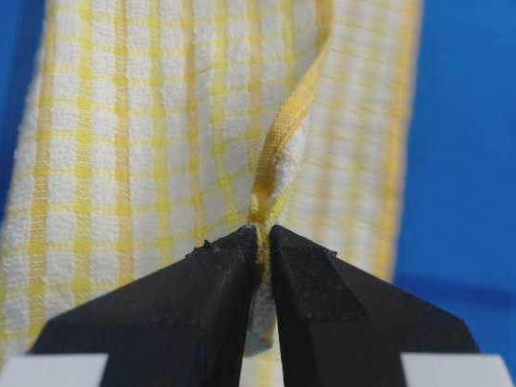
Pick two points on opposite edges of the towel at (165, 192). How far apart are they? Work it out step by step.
Physical size ≈ 14.5 cm
Endpoints: (12, 177), (398, 217)
Apparent size = sqrt((398 - 12)^2 + (217 - 177)^2) = 388 px
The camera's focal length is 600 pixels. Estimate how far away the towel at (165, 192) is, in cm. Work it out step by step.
Depth = focal length * physical size / apparent size = 600 * 14.5 / 388 = 22.4 cm
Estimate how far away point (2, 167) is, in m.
0.212
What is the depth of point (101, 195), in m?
0.206
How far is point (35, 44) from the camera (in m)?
0.229
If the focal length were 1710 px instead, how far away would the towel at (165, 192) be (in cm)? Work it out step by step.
Depth = focal length * physical size / apparent size = 1710 * 14.5 / 388 = 63.9 cm
